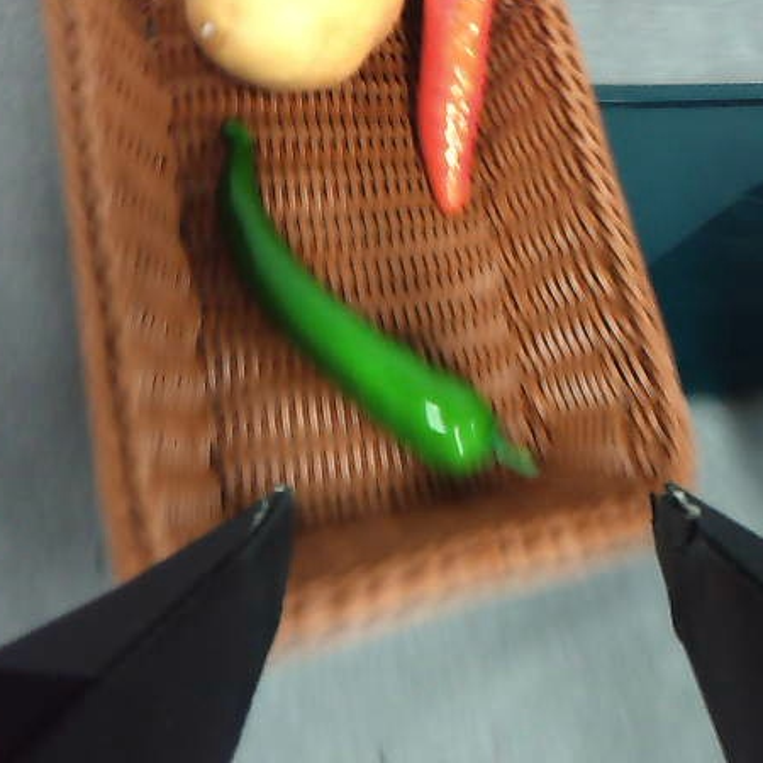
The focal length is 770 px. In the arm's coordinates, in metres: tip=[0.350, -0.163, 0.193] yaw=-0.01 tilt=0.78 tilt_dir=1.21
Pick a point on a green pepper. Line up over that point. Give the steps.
Green pepper: pixel (436, 414)
Going straight down, the gripper lands at: (358, 572)
Offset right in the picture ≈ 0.027 m
Offset up in the picture ≈ 0.056 m
Picture right, in the arm's axes = (cos(yaw), sin(yaw)) = (cos(-0.01), sin(-0.01)) = (1.000, -0.010)
Picture up, in the arm's axes = (-sin(yaw), cos(yaw)) = (0.010, 1.000)
Move = offset right × picture right + offset up × picture up = 0.027 × (1.000, -0.010) + 0.056 × (0.010, 1.000) = (0.028, 0.056) m
Goal = tip + move = (0.350, -0.163) + (0.028, 0.056) = (0.378, -0.107) m
Distance to move = √(0.028² + 0.056²) = 0.063 m
Lined up before moving (within 0.02 m)? 0.063 ≥ 0.02, so no
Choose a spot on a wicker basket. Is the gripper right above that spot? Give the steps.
Wicker basket: pixel (523, 292)
Going straight down, the gripper lands at: (358, 572)
Offset right in the picture ≈ 0.071 m
Offset up in the picture ≈ 0.121 m
Picture right, in the arm's axes = (cos(yaw), sin(yaw)) = (cos(-0.01), sin(-0.01)) = (1.000, -0.010)
Picture up, in the arm's axes = (-sin(yaw), cos(yaw)) = (0.010, 1.000)
Move = offset right × picture right + offset up × picture up = 0.071 × (1.000, -0.010) + 0.121 × (0.010, 1.000) = (0.072, 0.120) m
Goal = tip + move = (0.350, -0.163) + (0.072, 0.120) = (0.422, -0.043) m
Distance to move = √(0.072² + 0.120²) = 0.140 m
Lined up (within 0.02 m)? 0.140 ≥ 0.02, so no
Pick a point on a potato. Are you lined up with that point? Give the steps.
Potato: pixel (285, 17)
Going straight down, the gripper lands at: (358, 572)
Offset right in the picture ≈ -0.039 m
Offset up in the picture ≈ 0.193 m
Picture right, in the arm's axes = (cos(yaw), sin(yaw)) = (cos(-0.01), sin(-0.01)) = (1.000, -0.010)
Picture up, in the arm's axes = (-sin(yaw), cos(yaw)) = (0.010, 1.000)
Move = offset right × picture right + offset up × picture up = -0.039 × (1.000, -0.010) + 0.193 × (0.010, 1.000) = (-0.037, 0.193) m
Goal = tip + move = (0.350, -0.163) + (-0.037, 0.193) = (0.313, 0.030) m
Distance to move = √((-0.037)² + 0.193²) = 0.197 m
Lined up (within 0.02 m)? 0.197 ≥ 0.02, so no
